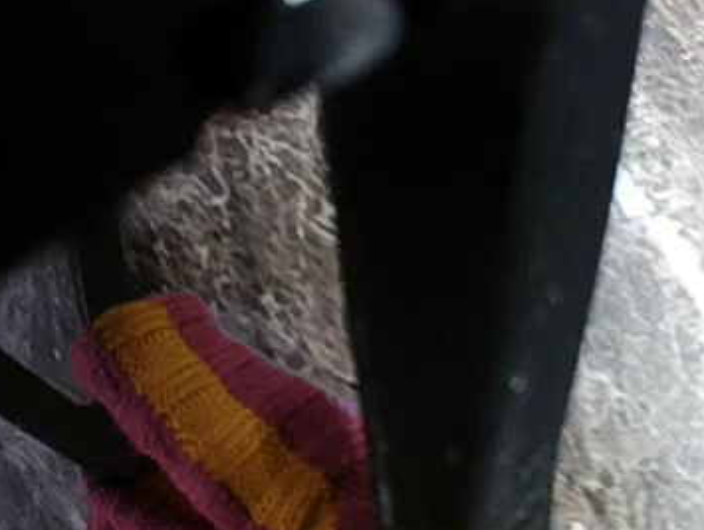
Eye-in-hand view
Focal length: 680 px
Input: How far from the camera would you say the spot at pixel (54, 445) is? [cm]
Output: 12.2
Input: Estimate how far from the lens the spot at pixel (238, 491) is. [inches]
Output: 3.6
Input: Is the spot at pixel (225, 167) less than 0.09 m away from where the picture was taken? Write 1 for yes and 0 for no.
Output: 0
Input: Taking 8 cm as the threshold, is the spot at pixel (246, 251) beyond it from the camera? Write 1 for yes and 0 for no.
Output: 1
